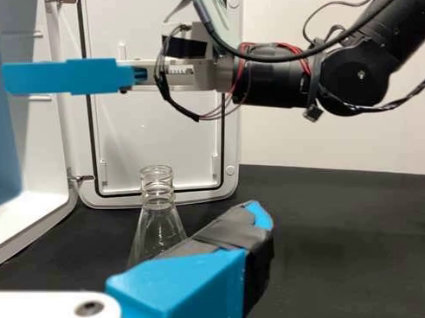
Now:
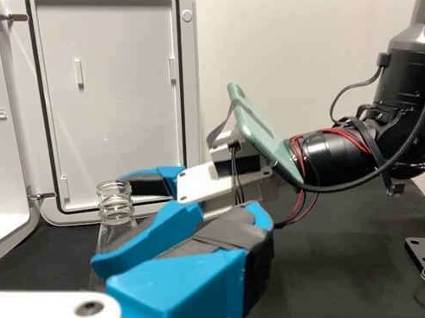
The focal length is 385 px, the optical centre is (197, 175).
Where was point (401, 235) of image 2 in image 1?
out of view
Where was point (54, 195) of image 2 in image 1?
[92, 178]
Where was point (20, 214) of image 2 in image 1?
[60, 194]
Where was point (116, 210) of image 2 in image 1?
[157, 195]
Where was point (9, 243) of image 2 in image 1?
[48, 222]
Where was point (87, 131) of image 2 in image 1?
[128, 116]
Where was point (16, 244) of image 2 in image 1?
[55, 223]
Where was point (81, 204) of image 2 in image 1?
[119, 188]
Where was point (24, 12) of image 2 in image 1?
out of view
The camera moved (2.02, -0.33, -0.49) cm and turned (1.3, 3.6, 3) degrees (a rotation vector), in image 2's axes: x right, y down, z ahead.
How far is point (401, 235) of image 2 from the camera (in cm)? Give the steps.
Match in image 1: out of view, so can't triangulate
Estimated depth ≈ 55.1 cm
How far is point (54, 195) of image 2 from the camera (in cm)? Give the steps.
Match in image 1: (92, 178)
Lens distortion: small
With the camera's turn undone = (92, 178) rotated by (-1.3, -3.6, -3) degrees = (66, 193)
Shift in x = 66 - 54 = 12 px
Pixels from centre = 66 - 197 = -131 px
Depth = (focal length × move right - pixels from centre × move ahead) / shift = (385 × 2.02 - (-131) × (-0.49)) / 12 = (777.7 - 64.19) / 12 = 713.51 / 12 = 59.5 cm
